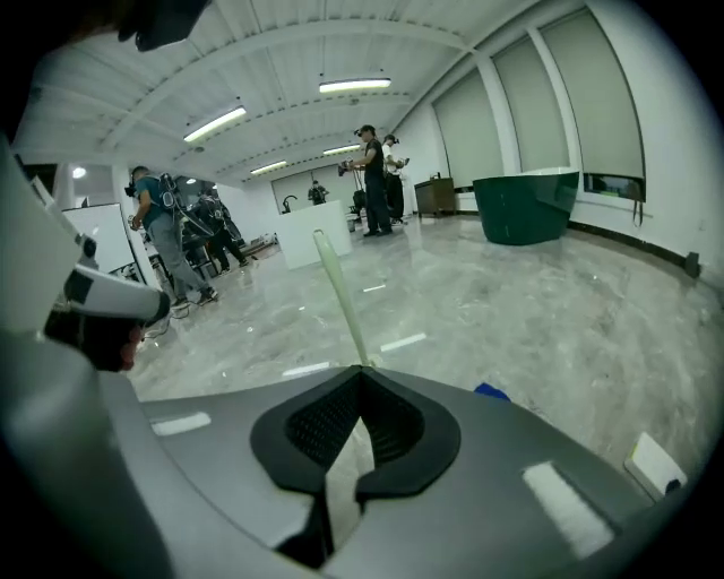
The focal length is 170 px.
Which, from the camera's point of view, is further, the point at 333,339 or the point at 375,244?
the point at 375,244

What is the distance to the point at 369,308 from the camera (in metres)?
0.749

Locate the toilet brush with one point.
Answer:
[341,293]

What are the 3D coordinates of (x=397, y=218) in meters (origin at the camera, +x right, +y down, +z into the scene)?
(0.656, -1.186, 3.017)

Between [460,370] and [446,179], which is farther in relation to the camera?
[446,179]

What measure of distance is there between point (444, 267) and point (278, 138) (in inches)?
199.78

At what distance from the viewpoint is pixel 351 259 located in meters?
1.554

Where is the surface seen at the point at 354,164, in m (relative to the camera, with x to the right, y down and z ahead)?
(-0.095, -1.515, 1.932)

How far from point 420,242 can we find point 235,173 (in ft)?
19.498

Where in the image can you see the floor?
[543, 304]

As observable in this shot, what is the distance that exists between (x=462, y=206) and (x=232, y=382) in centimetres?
394.3

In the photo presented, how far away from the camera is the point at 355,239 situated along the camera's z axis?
8.395 ft

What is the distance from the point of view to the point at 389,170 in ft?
9.012

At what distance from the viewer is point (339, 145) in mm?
4545

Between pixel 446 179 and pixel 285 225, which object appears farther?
pixel 446 179

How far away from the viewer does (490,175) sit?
2189 mm

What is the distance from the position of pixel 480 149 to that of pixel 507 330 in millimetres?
3333

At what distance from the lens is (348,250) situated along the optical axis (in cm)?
179.4

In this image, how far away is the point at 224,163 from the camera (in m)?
3.328

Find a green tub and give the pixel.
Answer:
(527, 209)
